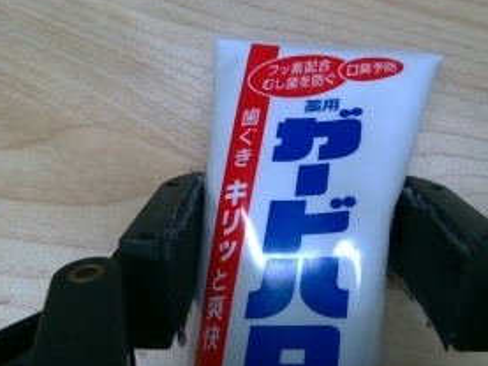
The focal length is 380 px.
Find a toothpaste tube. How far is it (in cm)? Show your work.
Location: (310, 217)
Opposite edges: (205, 217), (387, 234)
Apparent span = √((387 − 205)² + (234 − 217)²) = 183 px
Real span ≈ 3.8 cm
Depth = focal length × real span / apparent span = 380 × 3.8 / 183 = 7.9 cm
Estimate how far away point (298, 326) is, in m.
0.073
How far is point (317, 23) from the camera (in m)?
0.119
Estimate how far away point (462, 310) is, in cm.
6.9
